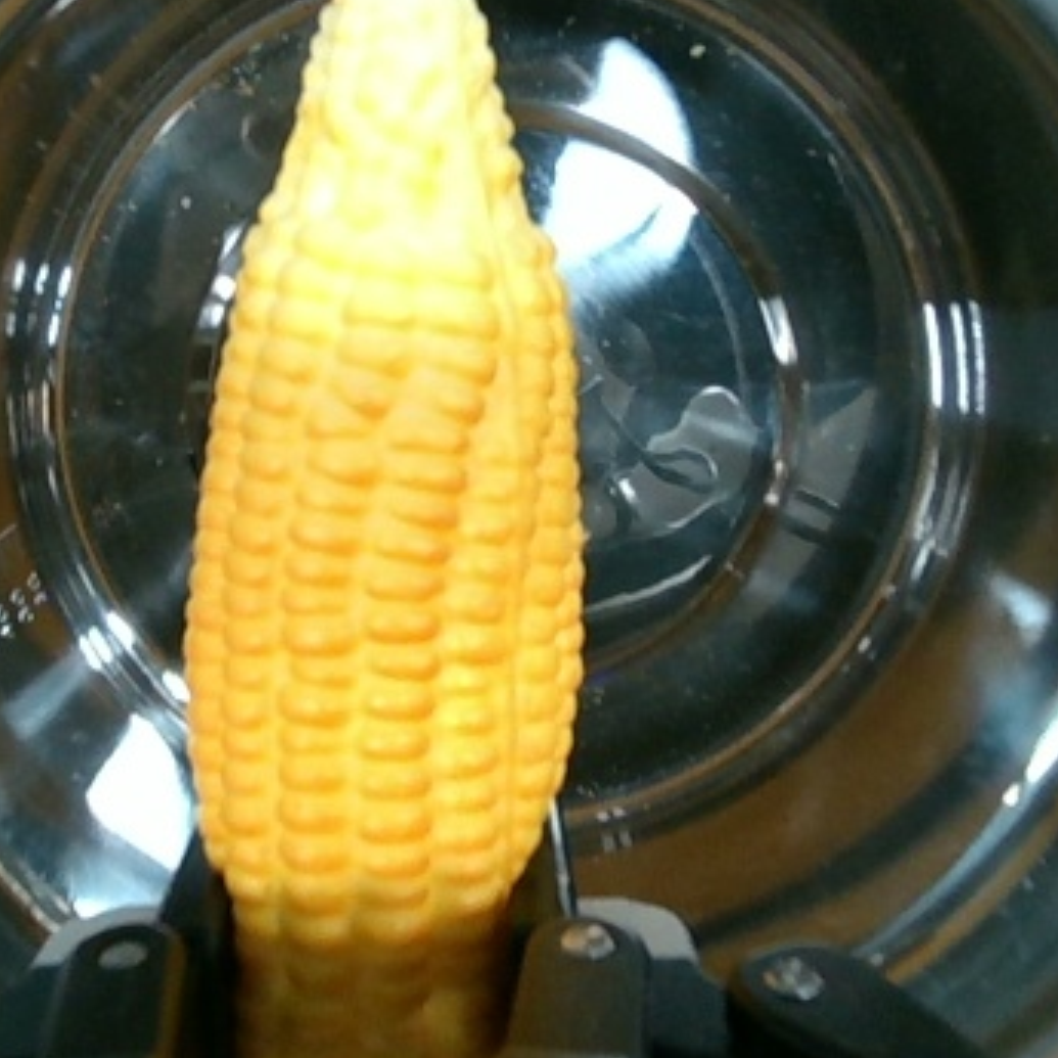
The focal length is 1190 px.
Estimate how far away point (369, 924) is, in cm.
12.1
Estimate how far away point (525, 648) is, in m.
0.127
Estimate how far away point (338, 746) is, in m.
0.121
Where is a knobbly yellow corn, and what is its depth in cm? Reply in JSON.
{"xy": [384, 575], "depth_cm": 11.9}
